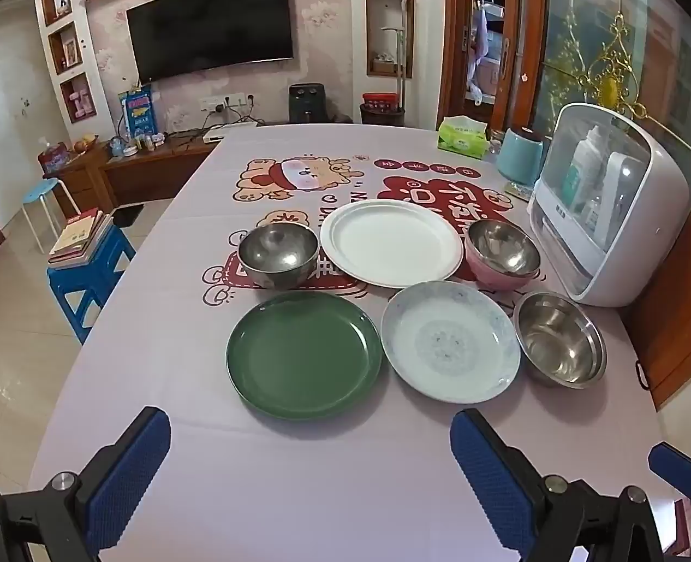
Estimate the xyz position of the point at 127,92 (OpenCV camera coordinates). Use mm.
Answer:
(-1507, -1439, 1784)

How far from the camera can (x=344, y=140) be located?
87.3cm

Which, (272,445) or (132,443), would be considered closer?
(132,443)

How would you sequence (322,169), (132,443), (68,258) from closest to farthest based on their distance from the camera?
1. (132,443)
2. (322,169)
3. (68,258)

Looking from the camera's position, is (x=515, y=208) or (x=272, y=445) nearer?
(x=272, y=445)

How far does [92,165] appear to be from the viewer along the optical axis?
5.710 feet

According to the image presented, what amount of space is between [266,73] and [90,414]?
7.239 ft

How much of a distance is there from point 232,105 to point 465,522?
2.435 meters

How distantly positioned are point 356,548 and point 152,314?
15.67 inches

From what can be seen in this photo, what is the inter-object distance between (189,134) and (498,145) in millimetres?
2034

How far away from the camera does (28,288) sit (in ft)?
4.913

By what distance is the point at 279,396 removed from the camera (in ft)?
1.111

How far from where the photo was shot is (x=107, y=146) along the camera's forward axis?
1875mm

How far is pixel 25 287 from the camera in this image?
4.953ft

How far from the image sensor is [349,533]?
24.3 centimetres

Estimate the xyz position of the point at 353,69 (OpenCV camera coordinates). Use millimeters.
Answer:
(89, -1320, 1793)

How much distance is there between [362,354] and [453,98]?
5.203 feet

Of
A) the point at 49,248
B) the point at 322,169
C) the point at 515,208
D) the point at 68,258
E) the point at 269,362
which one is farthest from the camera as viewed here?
the point at 49,248

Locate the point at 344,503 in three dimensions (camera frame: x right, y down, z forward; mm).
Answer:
(4, 207, 266)

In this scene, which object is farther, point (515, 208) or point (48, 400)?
point (48, 400)

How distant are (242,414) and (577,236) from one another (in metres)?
0.529

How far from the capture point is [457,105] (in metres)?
1.494

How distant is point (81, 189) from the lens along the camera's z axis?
180.5 cm
